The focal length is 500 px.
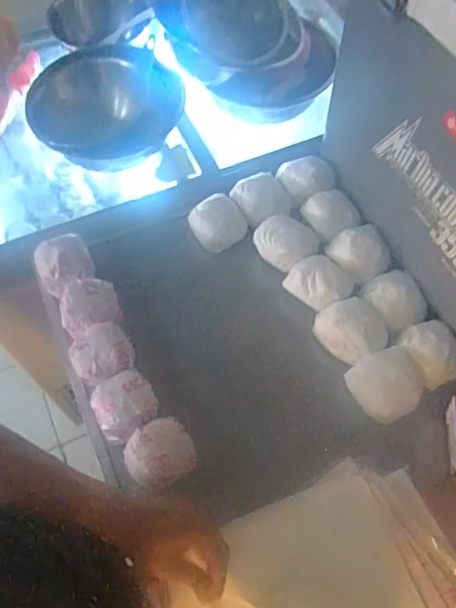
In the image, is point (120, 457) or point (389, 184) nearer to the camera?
point (120, 457)

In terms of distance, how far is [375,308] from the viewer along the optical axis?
0.708m

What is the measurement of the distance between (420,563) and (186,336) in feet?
1.394

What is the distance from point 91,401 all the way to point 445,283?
55.7 centimetres

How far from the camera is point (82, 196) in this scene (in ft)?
3.334

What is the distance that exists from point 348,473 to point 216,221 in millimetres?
409

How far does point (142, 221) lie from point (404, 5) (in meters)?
0.451

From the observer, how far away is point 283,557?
1.766 ft

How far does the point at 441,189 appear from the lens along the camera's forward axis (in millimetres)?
610

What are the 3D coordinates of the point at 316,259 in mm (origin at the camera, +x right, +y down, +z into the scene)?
(125, -63, 739)

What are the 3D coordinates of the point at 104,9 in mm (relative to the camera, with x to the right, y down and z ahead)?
(-256, -601, 1053)

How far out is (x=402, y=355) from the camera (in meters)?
0.671

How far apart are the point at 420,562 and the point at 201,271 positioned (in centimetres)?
47.8

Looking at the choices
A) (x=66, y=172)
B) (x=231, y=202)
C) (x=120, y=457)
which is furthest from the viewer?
(x=66, y=172)

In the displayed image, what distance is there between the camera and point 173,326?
0.772 metres

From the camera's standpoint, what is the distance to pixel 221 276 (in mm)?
782

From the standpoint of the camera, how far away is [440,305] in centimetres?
78.9

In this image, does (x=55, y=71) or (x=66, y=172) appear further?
(x=66, y=172)

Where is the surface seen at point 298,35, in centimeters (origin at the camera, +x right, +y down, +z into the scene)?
(10.7, -42.2, 82.6)

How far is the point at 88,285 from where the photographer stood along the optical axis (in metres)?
0.699

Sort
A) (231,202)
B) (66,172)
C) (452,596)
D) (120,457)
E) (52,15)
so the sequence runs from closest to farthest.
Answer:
1. (452,596)
2. (120,457)
3. (231,202)
4. (66,172)
5. (52,15)

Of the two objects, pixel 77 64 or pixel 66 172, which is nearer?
pixel 77 64

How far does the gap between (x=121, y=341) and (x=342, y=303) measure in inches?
12.00
